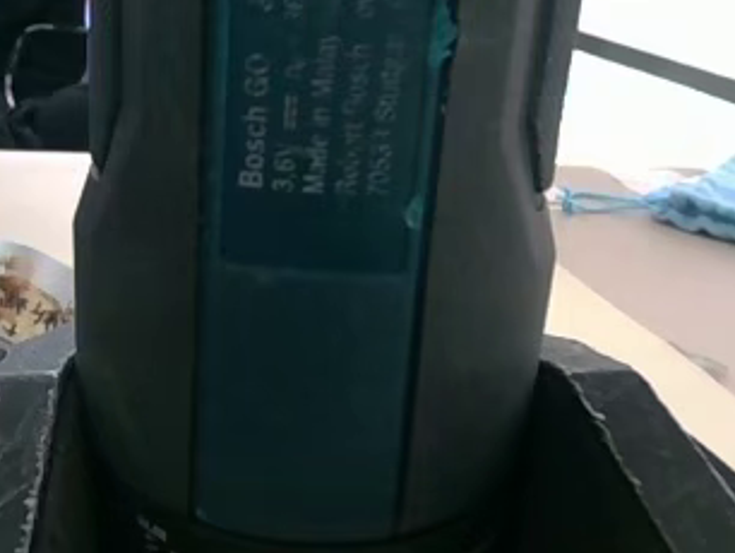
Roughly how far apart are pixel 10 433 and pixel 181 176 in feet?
0.078

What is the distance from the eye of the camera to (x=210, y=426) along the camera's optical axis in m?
0.069

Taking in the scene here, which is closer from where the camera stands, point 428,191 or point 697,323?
point 428,191

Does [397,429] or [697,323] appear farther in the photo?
[697,323]

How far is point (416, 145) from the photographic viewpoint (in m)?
0.062

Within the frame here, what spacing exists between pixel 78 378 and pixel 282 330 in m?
0.023

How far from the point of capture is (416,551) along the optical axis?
75 millimetres

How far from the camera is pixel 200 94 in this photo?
60 mm

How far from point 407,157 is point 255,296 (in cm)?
1.4

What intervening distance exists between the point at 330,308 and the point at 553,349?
2.8 cm

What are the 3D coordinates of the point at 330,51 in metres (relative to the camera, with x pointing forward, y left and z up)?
(0.060, 0.002, 0.014)

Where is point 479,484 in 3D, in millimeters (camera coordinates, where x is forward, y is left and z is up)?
(76, -8, -16)

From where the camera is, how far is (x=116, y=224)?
2.57 inches

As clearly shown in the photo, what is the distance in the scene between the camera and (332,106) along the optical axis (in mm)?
61

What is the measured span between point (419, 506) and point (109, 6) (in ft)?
0.140

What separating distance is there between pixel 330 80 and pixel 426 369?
2.2 centimetres

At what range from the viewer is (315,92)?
6.0 cm

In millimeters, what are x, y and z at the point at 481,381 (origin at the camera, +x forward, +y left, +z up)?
(72, -8, -8)

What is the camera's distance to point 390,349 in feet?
0.219

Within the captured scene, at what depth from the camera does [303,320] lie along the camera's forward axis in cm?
6.5
